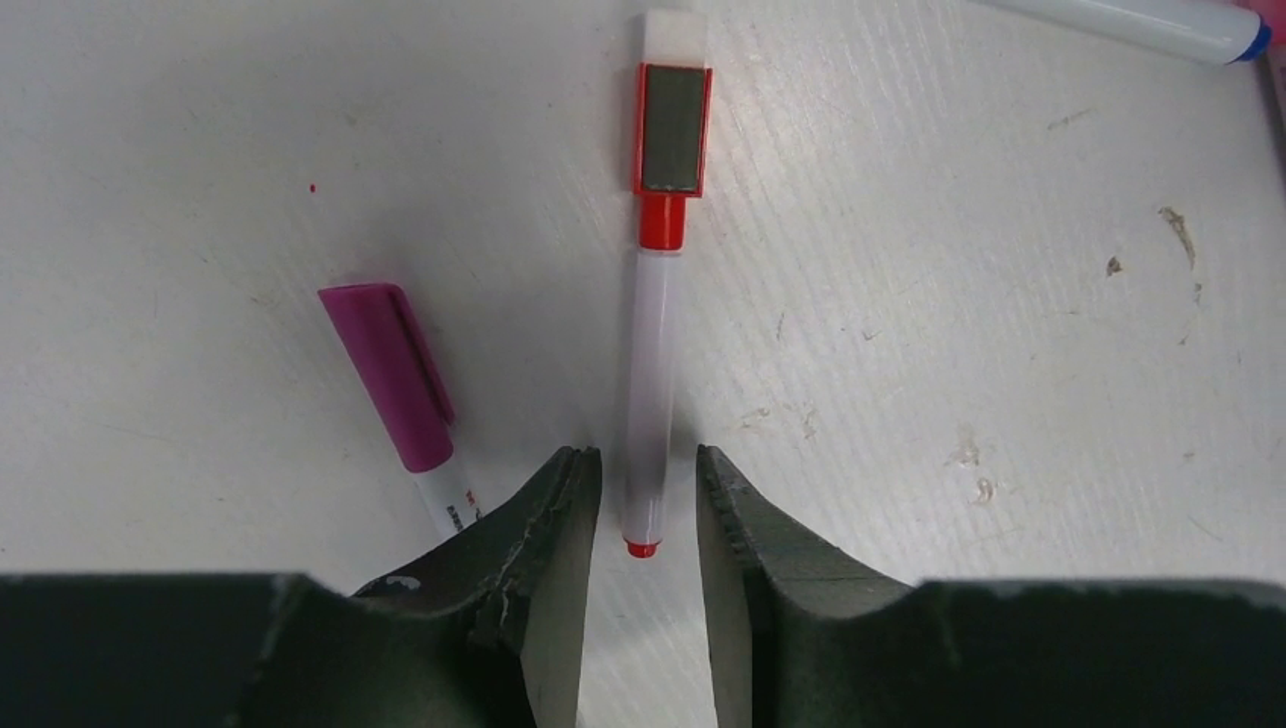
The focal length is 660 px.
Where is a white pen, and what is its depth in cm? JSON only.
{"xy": [677, 76], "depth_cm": 11.7}
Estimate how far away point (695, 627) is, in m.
0.172
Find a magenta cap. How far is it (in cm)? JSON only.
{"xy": [372, 317], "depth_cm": 12.9}
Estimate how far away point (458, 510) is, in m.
0.146
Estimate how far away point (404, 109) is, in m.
0.124
